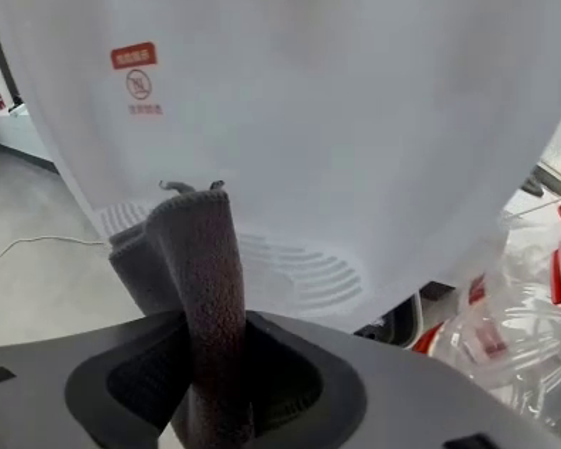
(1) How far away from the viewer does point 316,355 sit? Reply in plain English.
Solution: Measured from the camera, point 316,355 is 7.3 cm away.
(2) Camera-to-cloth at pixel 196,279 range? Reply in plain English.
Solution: The estimated depth of the cloth at pixel 196,279 from the camera is 8.4 cm.
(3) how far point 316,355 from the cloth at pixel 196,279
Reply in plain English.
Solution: Taking depth into account, point 316,355 and the cloth at pixel 196,279 are 5.4 cm apart.
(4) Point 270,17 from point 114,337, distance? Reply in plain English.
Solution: In the real scene, point 270,17 and point 114,337 are separated by 14.6 cm, point to point.
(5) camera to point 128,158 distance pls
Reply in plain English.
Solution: In this image, the depth of point 128,158 is roughly 13.2 cm.
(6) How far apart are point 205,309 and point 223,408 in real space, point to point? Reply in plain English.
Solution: The distance separating point 205,309 and point 223,408 is roughly 5.4 cm.
